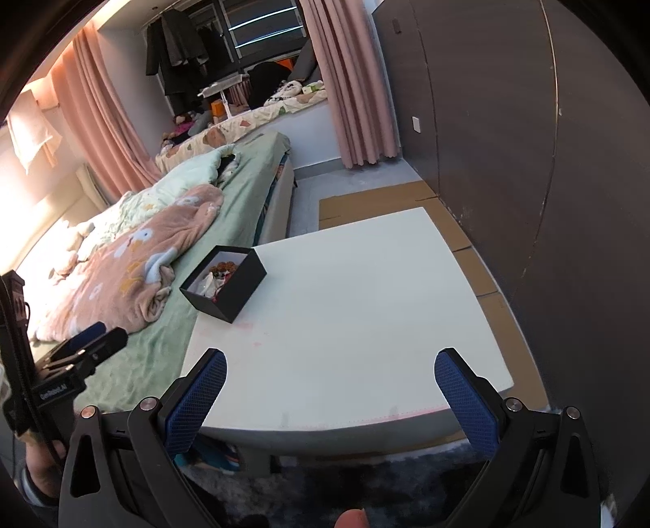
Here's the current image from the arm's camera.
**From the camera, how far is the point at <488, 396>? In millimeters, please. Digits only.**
65

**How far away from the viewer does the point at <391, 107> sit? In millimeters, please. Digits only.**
1427

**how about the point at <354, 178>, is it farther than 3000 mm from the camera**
nope

